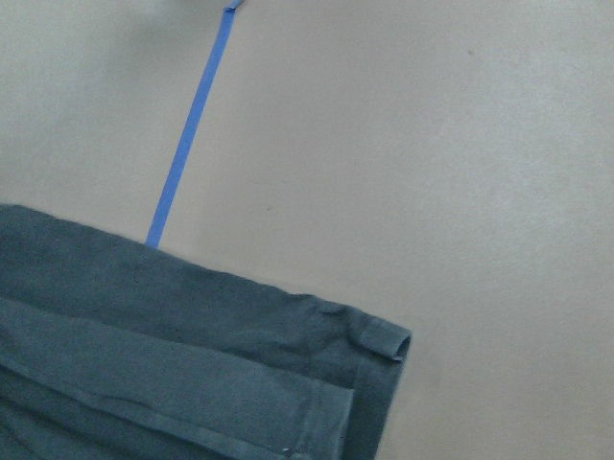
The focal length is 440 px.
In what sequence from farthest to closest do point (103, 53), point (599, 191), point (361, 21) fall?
point (103, 53)
point (361, 21)
point (599, 191)

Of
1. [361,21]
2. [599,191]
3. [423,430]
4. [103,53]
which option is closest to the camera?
[423,430]

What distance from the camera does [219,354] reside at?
258 mm

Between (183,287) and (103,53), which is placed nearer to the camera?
(183,287)

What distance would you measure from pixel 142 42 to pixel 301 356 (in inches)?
10.83

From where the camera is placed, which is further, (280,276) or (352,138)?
(352,138)

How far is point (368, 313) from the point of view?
261mm

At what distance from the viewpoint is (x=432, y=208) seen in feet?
0.907

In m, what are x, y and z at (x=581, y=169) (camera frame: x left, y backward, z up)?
(-0.168, -0.271, 0.036)

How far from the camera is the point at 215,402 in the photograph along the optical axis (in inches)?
9.89

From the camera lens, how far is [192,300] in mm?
269

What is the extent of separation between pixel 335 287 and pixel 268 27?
0.209 m

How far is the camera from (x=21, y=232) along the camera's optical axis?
30.2 cm

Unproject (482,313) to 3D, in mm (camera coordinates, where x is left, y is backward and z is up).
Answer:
(-99, -253, -49)

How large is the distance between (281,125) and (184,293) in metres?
0.132

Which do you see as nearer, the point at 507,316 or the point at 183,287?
the point at 507,316

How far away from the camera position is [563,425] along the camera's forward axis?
9.01 inches

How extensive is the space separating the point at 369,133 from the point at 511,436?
0.645 ft

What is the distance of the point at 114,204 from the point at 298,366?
171 millimetres

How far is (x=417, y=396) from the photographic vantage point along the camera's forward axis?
24.3 cm

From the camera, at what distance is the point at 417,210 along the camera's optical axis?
277 mm

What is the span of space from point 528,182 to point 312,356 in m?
0.169

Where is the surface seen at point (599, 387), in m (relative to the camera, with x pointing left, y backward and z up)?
(-0.153, -0.232, -0.084)
